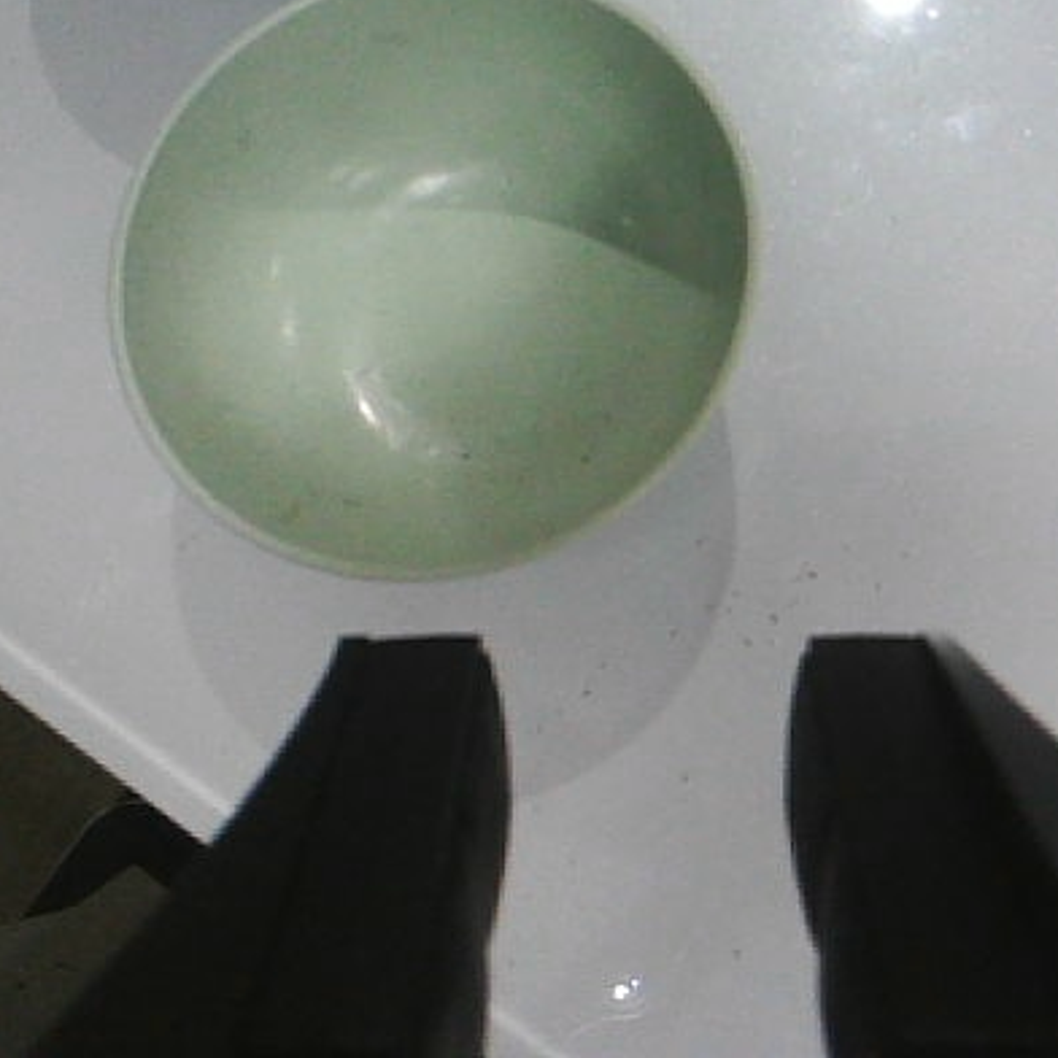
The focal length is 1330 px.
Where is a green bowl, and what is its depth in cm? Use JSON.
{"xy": [435, 255], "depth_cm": 31.7}
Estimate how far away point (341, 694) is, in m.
0.104
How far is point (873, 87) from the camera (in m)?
0.335
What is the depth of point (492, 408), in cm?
30.9
